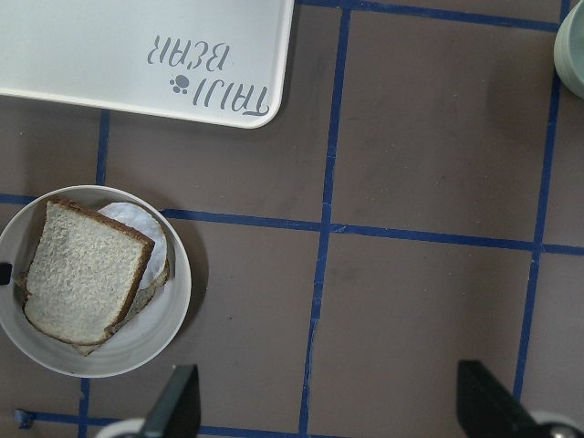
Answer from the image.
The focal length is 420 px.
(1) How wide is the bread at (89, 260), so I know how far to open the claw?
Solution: 11.2 centimetres
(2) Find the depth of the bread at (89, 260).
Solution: 41.8 centimetres
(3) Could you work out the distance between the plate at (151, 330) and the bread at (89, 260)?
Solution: 10.0 centimetres
